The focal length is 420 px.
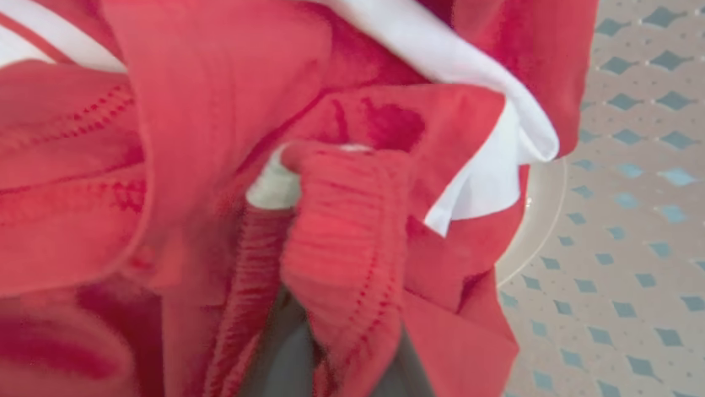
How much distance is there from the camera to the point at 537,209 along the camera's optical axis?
170mm

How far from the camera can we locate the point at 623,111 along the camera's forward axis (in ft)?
0.433

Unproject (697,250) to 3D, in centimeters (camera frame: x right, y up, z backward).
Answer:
(10.2, -1.5, -12.0)

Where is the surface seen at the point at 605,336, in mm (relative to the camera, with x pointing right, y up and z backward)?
(82, -45, -132)

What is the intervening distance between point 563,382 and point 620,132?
83 mm

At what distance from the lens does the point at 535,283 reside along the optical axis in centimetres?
15.9

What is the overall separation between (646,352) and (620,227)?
43 millimetres

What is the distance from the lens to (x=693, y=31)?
0.337 ft

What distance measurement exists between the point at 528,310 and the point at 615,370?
0.036m

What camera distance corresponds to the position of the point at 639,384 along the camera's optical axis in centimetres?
11.7

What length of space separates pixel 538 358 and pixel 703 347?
46 millimetres

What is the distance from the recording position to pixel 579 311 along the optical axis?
0.142 m

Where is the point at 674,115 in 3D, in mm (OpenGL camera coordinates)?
(92, 24, -117)

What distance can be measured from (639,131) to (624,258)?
43mm

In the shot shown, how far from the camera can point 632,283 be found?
134 millimetres

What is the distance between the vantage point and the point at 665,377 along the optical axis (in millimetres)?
113

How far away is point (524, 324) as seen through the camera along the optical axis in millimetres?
152
